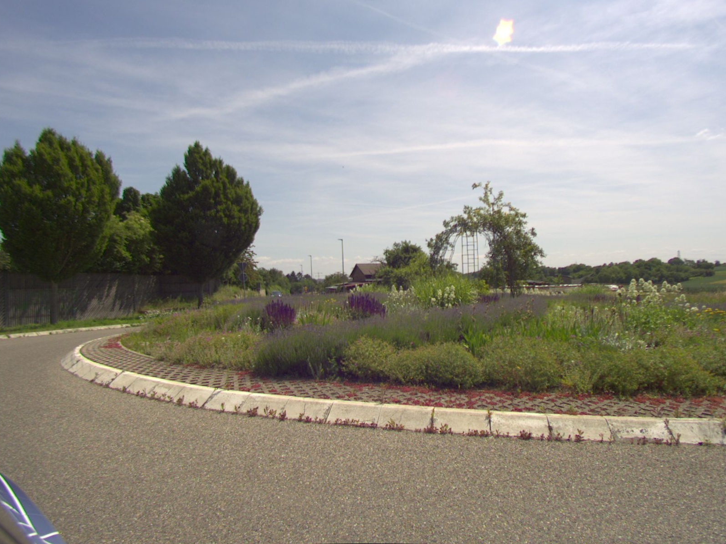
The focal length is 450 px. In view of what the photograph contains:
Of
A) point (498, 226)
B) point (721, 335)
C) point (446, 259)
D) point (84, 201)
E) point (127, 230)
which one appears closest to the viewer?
point (721, 335)

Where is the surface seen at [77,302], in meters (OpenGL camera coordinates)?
(-17.60, -1.82, -28.34)

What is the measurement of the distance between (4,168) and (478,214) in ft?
68.2

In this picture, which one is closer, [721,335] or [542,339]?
[542,339]

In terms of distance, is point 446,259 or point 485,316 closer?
point 485,316

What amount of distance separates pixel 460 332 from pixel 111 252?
29.8 meters

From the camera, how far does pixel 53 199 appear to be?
20.4 m

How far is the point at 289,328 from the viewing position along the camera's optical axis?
24.1ft

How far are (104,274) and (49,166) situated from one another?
36.6 ft

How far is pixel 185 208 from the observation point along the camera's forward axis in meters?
28.4

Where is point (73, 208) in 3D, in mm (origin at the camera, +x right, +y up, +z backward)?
(-13404, 2858, -21264)

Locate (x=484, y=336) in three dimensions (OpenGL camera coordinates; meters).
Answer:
(1.65, -0.85, -6.12)

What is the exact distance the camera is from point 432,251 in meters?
15.2

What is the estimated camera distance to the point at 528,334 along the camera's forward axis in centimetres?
573

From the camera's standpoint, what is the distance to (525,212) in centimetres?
1440

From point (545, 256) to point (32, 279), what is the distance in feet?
88.0

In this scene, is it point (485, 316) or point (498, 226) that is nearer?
point (485, 316)

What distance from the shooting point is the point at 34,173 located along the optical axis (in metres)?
21.3

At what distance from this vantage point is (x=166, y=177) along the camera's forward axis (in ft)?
95.8

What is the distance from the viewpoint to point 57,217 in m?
20.7

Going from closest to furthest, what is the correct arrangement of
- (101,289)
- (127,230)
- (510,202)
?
1. (510,202)
2. (101,289)
3. (127,230)

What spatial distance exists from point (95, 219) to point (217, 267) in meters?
8.57

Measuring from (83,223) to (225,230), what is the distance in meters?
8.33
